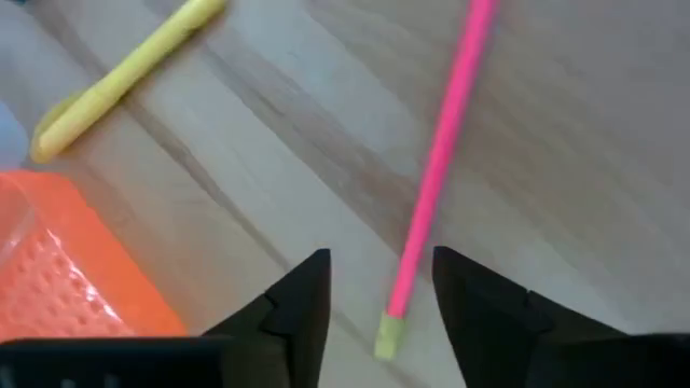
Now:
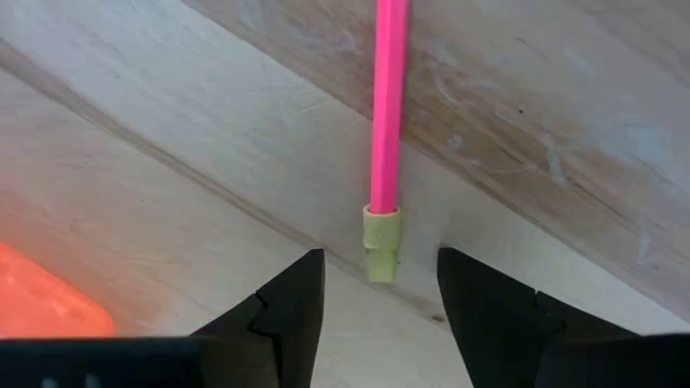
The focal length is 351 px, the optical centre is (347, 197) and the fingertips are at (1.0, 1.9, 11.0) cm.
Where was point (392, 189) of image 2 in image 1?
[403, 300]
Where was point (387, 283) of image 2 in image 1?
[387, 360]
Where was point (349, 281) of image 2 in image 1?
[360, 351]
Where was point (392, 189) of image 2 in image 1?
[403, 300]
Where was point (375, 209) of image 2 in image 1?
[391, 313]
